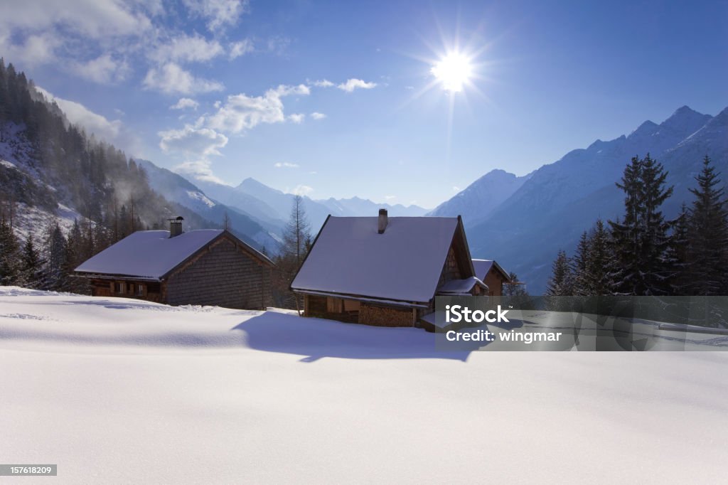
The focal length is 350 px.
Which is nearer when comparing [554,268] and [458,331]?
[458,331]

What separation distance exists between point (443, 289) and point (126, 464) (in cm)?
1632

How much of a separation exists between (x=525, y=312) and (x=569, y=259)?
29.4 metres

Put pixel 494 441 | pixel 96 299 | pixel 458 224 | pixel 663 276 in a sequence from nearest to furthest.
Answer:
pixel 494 441 → pixel 96 299 → pixel 458 224 → pixel 663 276

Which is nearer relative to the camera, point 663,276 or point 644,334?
point 644,334

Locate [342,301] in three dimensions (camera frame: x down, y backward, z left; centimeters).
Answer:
(324, -1917, 118)

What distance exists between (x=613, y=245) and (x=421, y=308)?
20.7m

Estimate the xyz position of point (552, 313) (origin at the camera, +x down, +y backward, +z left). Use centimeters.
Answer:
(514, -2525, -1352)

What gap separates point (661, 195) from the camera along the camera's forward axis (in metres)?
28.2

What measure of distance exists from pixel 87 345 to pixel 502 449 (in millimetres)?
9130

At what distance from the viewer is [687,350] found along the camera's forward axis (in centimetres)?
1173

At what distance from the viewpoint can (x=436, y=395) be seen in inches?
225

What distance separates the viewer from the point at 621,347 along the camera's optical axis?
40.1ft

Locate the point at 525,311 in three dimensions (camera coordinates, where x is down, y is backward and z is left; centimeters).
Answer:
(536, -2745, -1258)

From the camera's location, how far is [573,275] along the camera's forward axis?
1857 inches

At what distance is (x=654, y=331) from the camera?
17.5 m

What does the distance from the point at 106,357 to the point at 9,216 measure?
315 ft

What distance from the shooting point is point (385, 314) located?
17.5 meters

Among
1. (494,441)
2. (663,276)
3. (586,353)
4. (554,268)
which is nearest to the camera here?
(494,441)

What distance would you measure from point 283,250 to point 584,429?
4335 centimetres

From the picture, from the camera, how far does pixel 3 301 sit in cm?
1223

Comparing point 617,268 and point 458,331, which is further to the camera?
point 617,268

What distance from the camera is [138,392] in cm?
477
